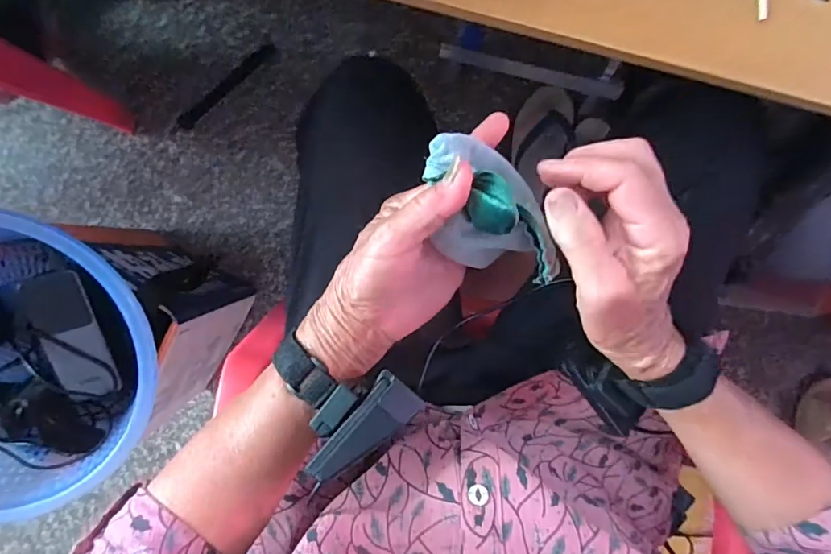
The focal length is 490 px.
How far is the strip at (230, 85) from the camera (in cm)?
82.1
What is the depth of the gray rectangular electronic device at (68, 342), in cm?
48.6
